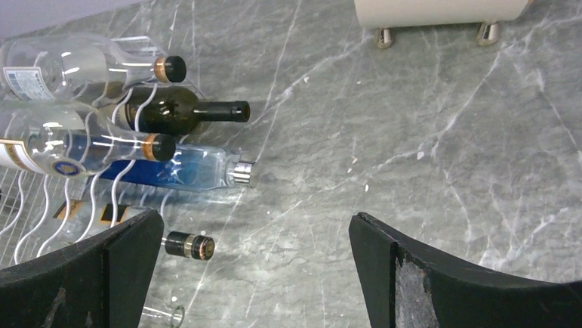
Query: gripper pushed 53 centimeters where it points... still short of the dark green wine bottle at (173, 113)?
Result: no
Query: Left or right of the claw is the dark green wine bottle at (173, 113)? Reply in plain English.
Result: For alignment with the dark green wine bottle at (173, 113), the direction of travel is left.
